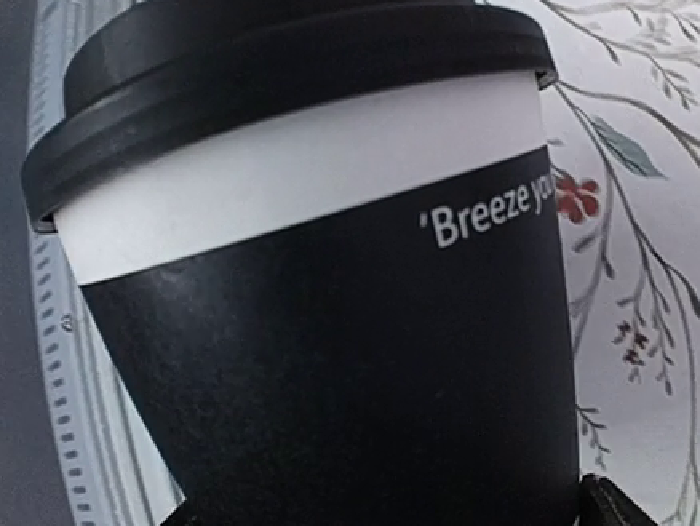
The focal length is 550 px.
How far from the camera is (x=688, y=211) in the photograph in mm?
137

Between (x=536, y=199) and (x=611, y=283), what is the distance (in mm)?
105

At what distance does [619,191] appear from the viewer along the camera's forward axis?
149mm

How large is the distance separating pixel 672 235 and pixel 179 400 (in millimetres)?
141

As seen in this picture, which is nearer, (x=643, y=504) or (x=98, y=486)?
(x=643, y=504)

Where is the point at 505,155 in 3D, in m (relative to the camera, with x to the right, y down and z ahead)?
(0.017, -0.011, 0.056)

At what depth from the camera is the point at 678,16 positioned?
140 millimetres

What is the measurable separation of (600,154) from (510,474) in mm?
122

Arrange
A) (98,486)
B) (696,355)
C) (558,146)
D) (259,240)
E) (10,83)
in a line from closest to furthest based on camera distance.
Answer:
1. (259,240)
2. (696,355)
3. (558,146)
4. (98,486)
5. (10,83)

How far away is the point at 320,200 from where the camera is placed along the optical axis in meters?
0.05

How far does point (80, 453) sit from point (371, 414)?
0.30m

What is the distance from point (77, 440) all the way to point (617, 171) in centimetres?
31.0

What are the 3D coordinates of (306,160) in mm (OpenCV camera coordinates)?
(-4, -9, 48)

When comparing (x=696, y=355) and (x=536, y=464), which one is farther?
(x=696, y=355)

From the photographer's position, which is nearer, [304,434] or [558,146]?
[304,434]

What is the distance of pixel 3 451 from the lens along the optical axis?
1.149 feet

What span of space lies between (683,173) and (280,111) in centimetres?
14.0

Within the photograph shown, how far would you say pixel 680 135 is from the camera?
0.457ft

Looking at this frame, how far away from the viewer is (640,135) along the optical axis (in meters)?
0.15

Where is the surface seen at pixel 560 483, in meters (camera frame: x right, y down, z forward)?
(0.030, 0.032, 0.071)

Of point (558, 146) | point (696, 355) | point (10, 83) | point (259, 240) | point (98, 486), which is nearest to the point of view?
point (259, 240)

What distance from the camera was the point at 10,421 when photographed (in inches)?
13.47

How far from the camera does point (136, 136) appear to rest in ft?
0.15
